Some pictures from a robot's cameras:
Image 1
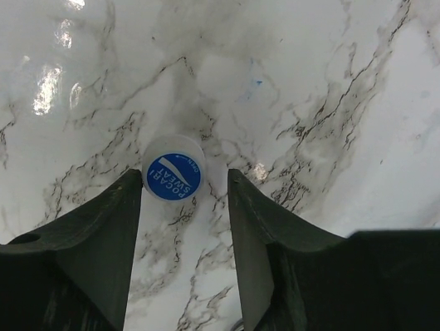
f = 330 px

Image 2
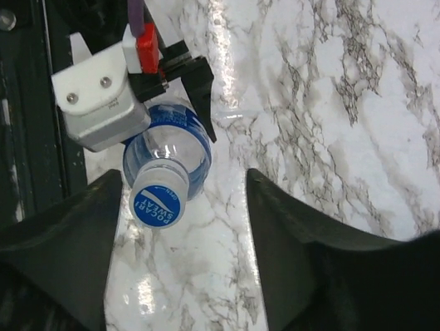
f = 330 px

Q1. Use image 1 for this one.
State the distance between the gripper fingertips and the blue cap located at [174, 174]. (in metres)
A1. about 0.004 m

